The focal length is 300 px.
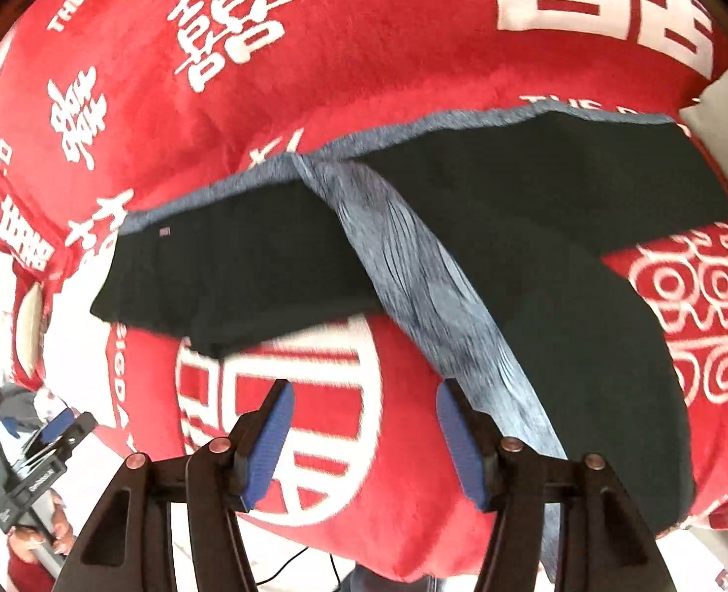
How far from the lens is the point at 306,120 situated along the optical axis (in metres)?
0.324

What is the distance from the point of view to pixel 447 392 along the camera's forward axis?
107 mm

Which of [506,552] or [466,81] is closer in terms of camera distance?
[506,552]

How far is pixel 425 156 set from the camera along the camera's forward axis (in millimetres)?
235

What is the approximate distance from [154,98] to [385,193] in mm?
357

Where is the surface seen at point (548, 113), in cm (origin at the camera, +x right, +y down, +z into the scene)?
(17.2, -17.4, 20.7)

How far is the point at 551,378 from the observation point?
0.160m

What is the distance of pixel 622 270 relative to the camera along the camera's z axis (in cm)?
16.1

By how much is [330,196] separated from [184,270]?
214 millimetres

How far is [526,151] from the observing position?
8.08 inches

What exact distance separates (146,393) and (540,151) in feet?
1.699

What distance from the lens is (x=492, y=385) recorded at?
0.169 meters

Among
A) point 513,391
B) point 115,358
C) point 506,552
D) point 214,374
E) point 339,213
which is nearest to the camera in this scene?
point 506,552

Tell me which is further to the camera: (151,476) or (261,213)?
(261,213)

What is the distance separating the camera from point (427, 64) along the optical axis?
0.245 metres

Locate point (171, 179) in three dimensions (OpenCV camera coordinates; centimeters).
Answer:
(-32.5, -20.2, 41.1)

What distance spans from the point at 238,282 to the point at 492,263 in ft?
0.728

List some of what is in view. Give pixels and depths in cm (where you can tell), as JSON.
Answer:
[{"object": "pants", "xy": [559, 279], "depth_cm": 17.4}, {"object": "blue-grey strip", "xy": [421, 288]}]
